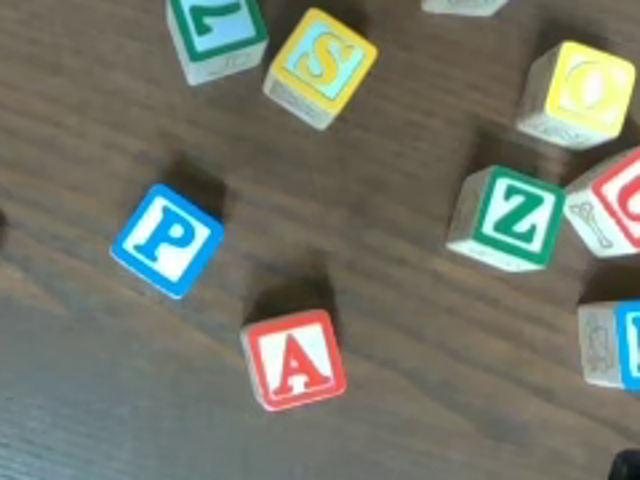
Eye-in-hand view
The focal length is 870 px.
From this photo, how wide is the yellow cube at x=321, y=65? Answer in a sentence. The real width of the yellow cube at x=321, y=65 is roughly 3.0 centimeters.
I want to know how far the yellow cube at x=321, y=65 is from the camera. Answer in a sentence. Measured from the camera, the yellow cube at x=321, y=65 is 31.4 centimeters away.
